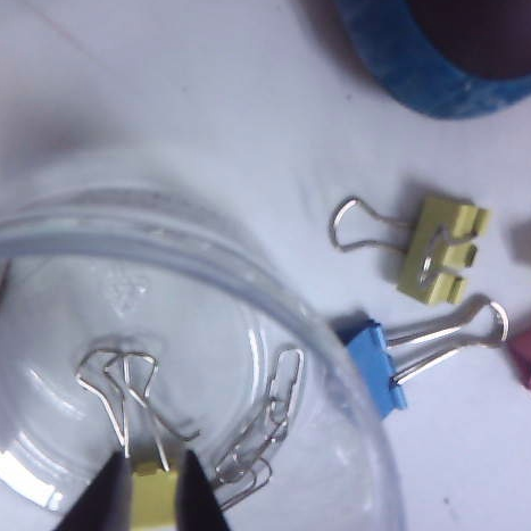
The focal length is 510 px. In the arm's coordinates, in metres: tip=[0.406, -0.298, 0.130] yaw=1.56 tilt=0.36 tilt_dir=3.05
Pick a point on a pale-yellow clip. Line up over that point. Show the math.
Pale-yellow clip: pixel (151, 497)
Spot straight below the gripper: (167, 378)
Gap right in the image ~ -0.004 m
Gap up in the image ~ -0.028 m
Image right, in the arm's axes = (cos(yaw), sin(yaw)) = (cos(1.56), sin(1.56)) = (0.011, 1.000)
Image up, in the arm's axes = (-sin(yaw), cos(yaw)) = (-1.000, 0.011)
Move = gap right * image right + gap up * image up = -0.004 * (0.011, 1.000) + (-0.028) * (-1.000, 0.011) = (0.028, -0.004) m
New position = tip + move = (0.406, -0.298) + (0.028, -0.004) = (0.434, -0.302) m
Length of the move = sqrt(0.028**2 + (-0.004)**2) = 0.028 m
Already lined up (within 0.02 m)? 0.028 >= 0.02, so no
